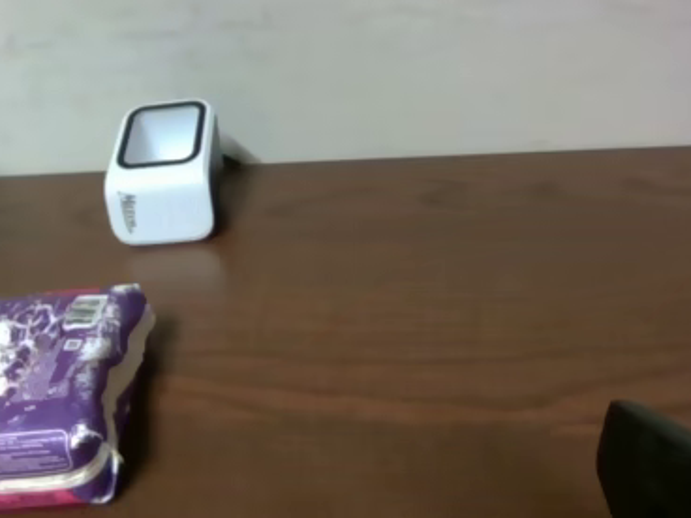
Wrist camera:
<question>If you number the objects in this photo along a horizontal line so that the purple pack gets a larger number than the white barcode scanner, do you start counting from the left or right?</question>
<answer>right</answer>
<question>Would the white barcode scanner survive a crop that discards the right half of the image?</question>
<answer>yes</answer>
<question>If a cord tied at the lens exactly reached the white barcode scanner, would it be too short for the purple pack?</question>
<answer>no</answer>
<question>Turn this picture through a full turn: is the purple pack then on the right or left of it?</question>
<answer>left</answer>
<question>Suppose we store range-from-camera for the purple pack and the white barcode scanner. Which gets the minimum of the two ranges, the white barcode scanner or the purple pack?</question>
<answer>the purple pack</answer>
